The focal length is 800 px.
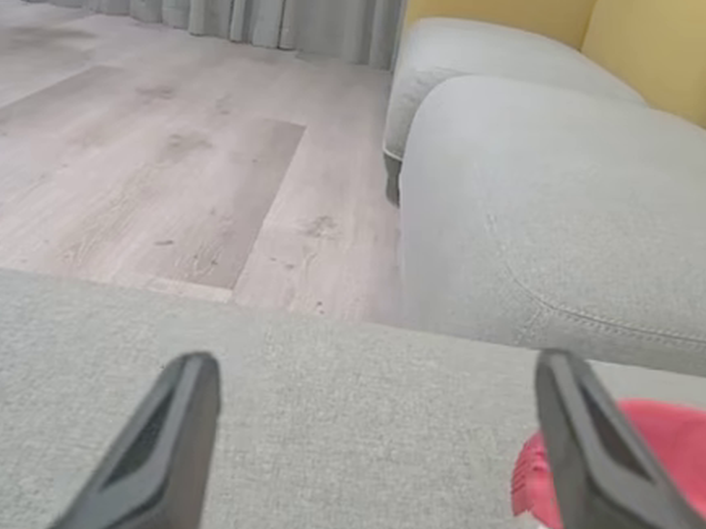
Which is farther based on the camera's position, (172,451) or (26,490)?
(26,490)

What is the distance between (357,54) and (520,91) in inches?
94.64

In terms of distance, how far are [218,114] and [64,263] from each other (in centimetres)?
115.2

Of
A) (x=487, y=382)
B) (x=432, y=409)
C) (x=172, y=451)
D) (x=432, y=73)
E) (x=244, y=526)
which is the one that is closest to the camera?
(x=172, y=451)

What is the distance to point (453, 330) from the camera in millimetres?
699

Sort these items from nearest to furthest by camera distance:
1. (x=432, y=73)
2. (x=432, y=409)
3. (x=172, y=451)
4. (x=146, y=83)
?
(x=172, y=451)
(x=432, y=409)
(x=432, y=73)
(x=146, y=83)

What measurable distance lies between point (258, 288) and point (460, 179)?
1.540ft

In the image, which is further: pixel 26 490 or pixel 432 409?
pixel 432 409

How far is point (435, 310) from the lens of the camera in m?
0.78

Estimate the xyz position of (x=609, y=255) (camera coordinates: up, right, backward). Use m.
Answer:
(0.007, 0.220, -0.673)

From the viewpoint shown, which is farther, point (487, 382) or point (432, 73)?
point (432, 73)

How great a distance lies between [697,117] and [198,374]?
1.79 m

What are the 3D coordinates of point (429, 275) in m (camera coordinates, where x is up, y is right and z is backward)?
(-0.012, 0.086, -0.881)

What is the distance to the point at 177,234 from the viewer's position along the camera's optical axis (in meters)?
1.46

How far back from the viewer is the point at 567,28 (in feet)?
8.80

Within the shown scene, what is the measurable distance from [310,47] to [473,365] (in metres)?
3.40

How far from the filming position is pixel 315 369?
0.37 meters

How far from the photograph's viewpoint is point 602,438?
0.292 feet

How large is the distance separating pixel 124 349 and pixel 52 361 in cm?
3.3

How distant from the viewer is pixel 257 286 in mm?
1308

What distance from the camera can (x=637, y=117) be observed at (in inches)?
53.64

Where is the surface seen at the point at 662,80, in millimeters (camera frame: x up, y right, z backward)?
(440, 743, -1900)

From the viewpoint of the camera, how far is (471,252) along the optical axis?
0.75m
